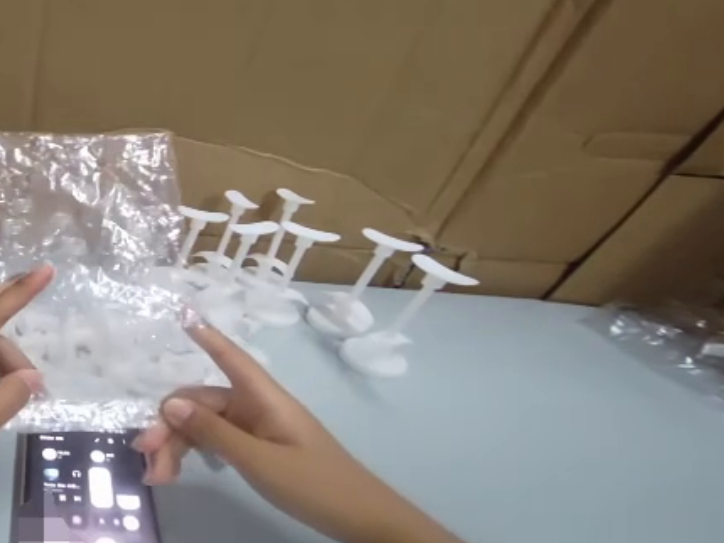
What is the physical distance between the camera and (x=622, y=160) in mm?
672

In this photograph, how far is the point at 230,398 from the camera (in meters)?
0.32

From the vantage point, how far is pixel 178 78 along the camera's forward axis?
45.7 cm

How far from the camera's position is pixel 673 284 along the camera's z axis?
81.8 cm

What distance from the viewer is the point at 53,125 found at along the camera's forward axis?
0.43 m

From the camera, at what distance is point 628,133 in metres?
0.65

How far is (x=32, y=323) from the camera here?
0.38 m

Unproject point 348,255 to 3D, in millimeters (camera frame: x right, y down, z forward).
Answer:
(-8, -20, 665)

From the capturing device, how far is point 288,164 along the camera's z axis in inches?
22.24

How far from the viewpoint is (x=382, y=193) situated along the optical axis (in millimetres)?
626
